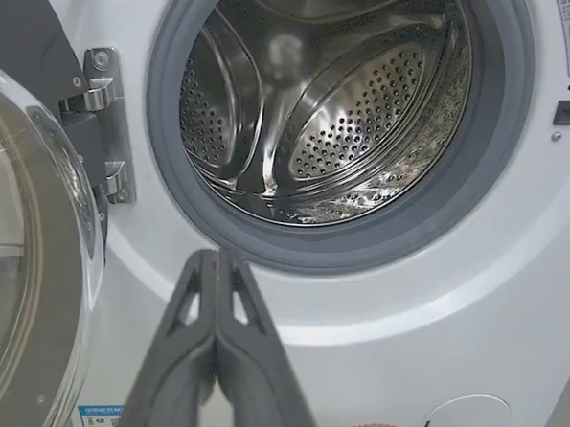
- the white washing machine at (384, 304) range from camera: 0.522 meters
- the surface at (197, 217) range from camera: 0.455 meters
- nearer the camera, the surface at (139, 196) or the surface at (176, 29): the surface at (176, 29)
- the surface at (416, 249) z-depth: 0.496 meters
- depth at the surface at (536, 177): 0.476 meters
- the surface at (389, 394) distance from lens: 0.564 meters
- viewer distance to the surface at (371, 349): 0.527 meters
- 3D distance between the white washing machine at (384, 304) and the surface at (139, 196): 0.285 meters
